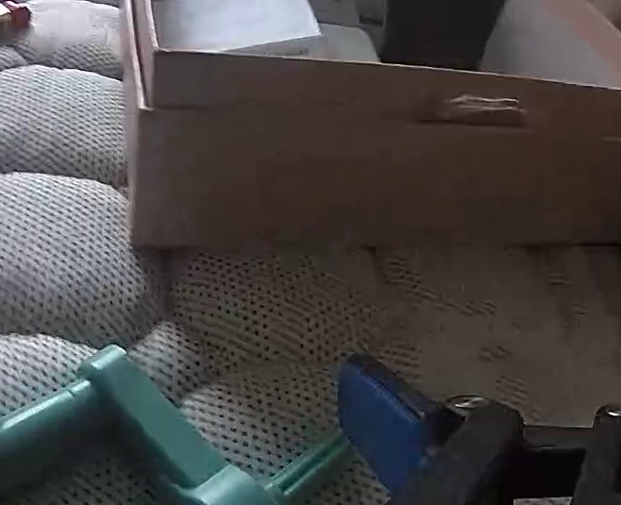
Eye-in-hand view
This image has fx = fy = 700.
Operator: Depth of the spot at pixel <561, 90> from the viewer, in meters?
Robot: 0.212 m
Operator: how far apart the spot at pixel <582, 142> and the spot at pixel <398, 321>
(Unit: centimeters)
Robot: 8.9 cm
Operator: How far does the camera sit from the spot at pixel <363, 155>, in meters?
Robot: 0.212 m
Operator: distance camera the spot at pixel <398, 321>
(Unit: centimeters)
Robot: 22.4 cm
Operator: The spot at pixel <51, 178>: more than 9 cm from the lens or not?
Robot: yes
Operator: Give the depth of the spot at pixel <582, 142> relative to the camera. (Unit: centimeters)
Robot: 23.0 cm
